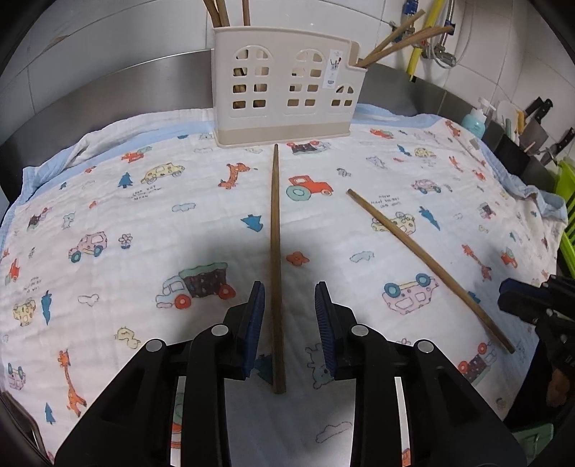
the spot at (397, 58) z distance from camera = 0.346 m
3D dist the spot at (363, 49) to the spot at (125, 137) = 0.459 m
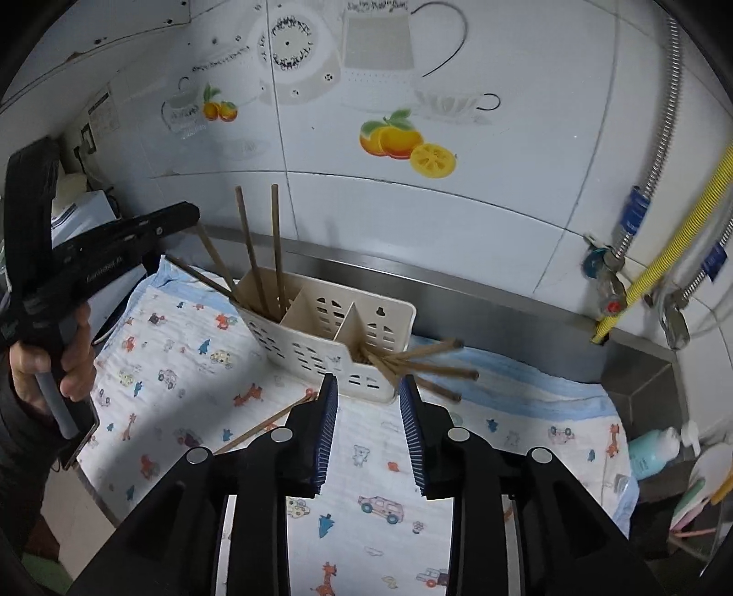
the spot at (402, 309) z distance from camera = 0.280 m
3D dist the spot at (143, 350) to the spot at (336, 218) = 0.425 m
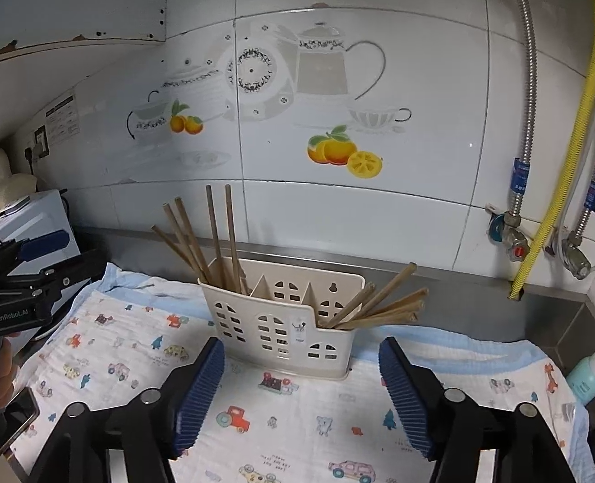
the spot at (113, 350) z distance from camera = 0.380 m
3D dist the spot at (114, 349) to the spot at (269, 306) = 0.326 m
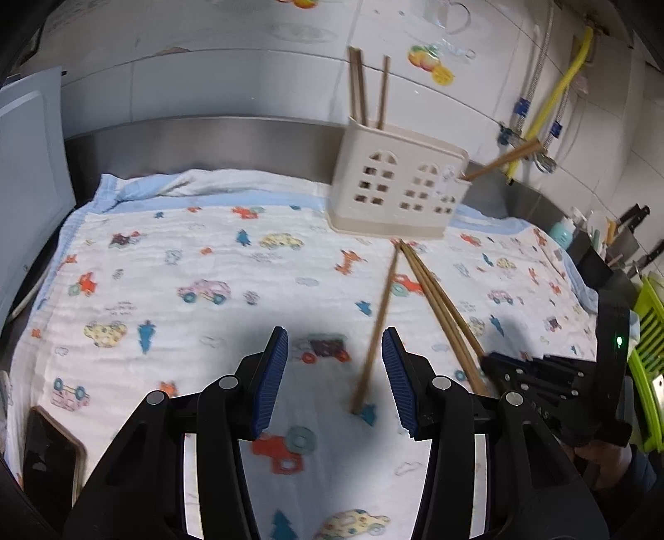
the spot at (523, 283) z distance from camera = 0.360 m
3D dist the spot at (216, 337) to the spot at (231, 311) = 0.029 m
